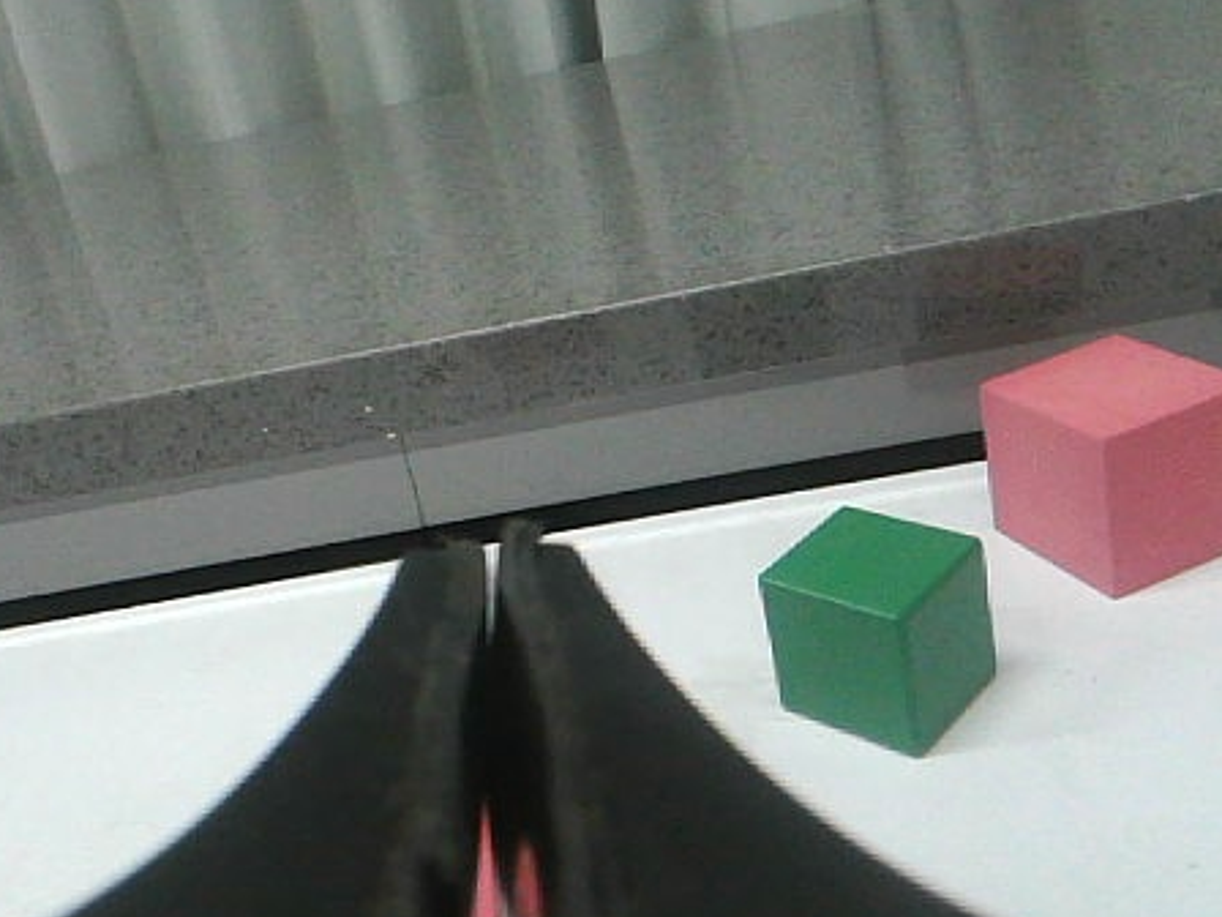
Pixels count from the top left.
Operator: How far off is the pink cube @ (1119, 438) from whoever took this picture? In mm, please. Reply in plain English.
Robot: The distance between the camera and the pink cube @ (1119, 438) comes out to 430 mm.
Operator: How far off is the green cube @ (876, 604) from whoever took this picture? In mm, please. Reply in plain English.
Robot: The distance between the camera and the green cube @ (876, 604) comes out to 389 mm.
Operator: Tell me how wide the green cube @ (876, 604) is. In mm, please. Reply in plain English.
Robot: The width across the green cube @ (876, 604) works out to 72 mm.
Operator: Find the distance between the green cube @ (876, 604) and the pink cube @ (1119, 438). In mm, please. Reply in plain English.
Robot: Going straight from the green cube @ (876, 604) to the pink cube @ (1119, 438) covers 108 mm.
